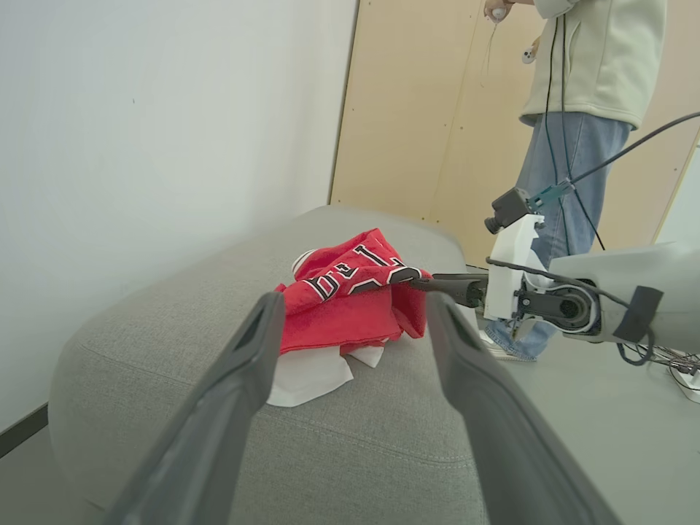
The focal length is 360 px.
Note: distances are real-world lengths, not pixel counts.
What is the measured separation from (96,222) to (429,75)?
193.3 centimetres

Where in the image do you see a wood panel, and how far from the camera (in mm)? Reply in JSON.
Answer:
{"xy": [420, 110], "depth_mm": 2131}

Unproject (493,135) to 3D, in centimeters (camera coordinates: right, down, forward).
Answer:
(85.6, -75.8, 209.6)

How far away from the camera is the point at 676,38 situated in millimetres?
1666

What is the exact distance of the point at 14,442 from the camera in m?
0.662

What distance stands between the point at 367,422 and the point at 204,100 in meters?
0.907

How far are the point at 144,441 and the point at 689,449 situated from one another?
1.399 metres

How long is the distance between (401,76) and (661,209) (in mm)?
1714

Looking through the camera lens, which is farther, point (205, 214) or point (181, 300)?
point (205, 214)

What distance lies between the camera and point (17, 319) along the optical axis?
2.068 ft

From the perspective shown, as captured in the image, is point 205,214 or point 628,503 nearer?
point 628,503

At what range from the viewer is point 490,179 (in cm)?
216.1

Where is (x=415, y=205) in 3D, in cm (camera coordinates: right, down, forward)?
(43.2, -36.5, 229.5)

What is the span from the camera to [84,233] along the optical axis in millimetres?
722

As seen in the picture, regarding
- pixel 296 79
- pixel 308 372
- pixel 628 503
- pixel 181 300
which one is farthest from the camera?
pixel 296 79

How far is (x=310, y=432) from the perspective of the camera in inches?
15.03

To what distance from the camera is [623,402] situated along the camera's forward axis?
3.668ft

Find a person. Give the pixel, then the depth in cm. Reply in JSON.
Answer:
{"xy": [580, 110], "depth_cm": 88.4}

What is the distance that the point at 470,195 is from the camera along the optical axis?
86.97 inches
